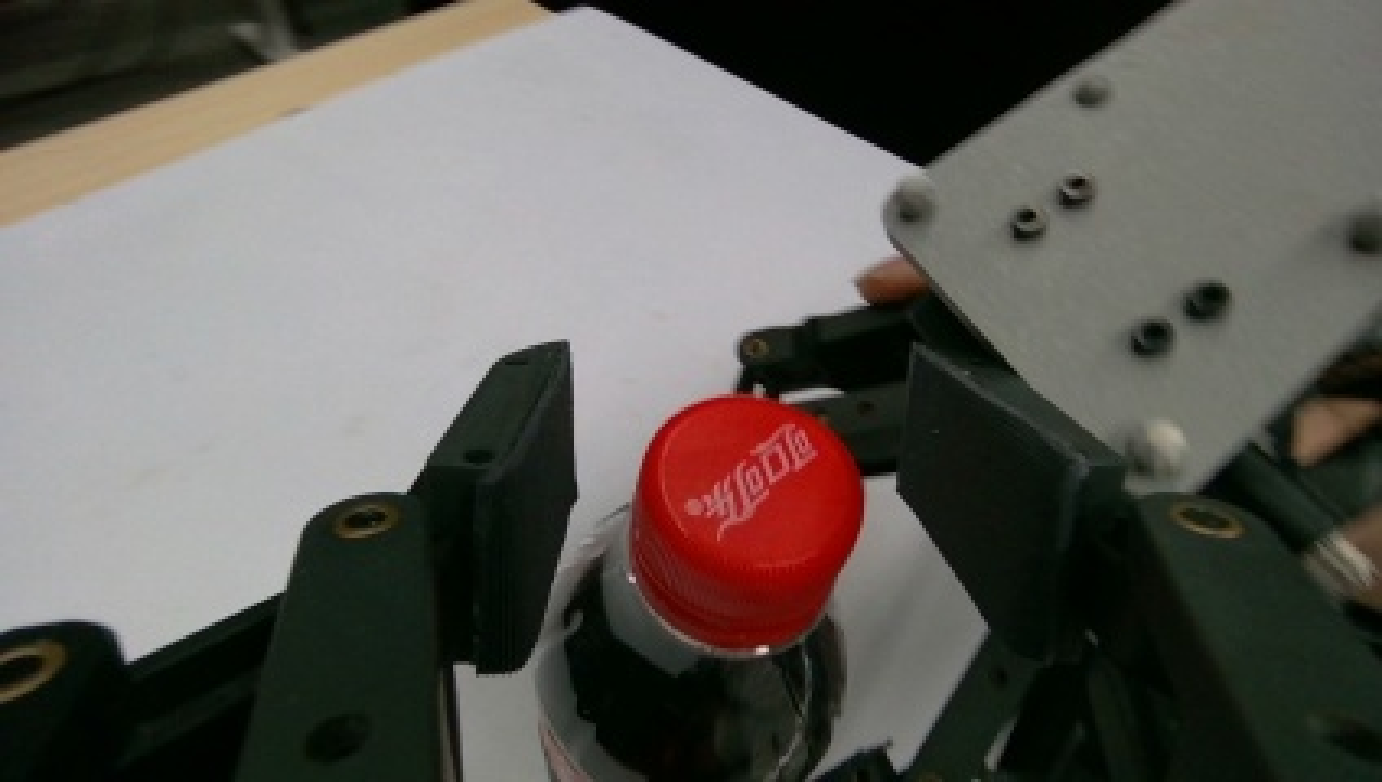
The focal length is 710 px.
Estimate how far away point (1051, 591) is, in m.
0.075
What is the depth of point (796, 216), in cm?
44.0
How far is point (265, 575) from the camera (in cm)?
25.9
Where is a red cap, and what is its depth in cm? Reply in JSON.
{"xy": [744, 516], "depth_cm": 8.7}
